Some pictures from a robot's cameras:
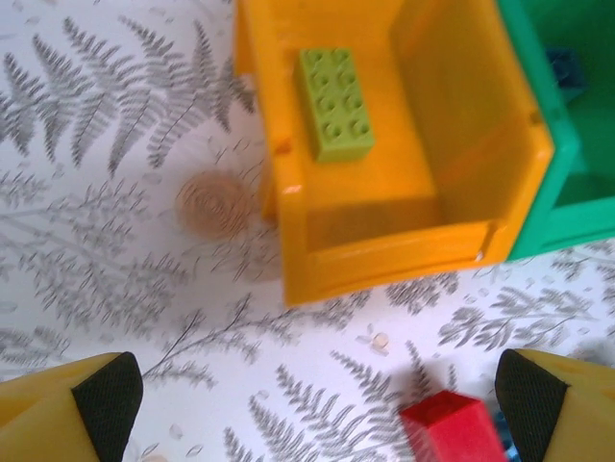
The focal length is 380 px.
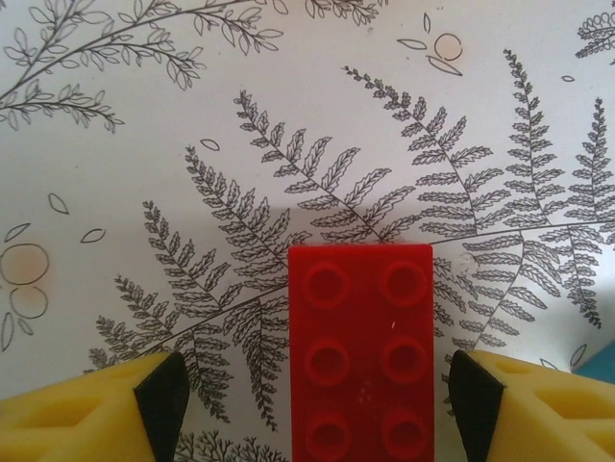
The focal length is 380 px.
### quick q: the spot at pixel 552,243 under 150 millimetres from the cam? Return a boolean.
True

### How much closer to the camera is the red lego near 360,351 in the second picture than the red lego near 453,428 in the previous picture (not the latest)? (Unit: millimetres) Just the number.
89

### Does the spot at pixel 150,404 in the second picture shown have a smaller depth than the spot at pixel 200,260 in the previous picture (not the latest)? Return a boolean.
True

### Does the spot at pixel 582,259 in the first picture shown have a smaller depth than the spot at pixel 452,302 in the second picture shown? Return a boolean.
False

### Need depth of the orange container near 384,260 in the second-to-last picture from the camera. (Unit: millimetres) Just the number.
174

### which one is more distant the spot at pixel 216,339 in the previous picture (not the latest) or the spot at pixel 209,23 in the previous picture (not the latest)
spot at pixel 209,23 in the previous picture (not the latest)

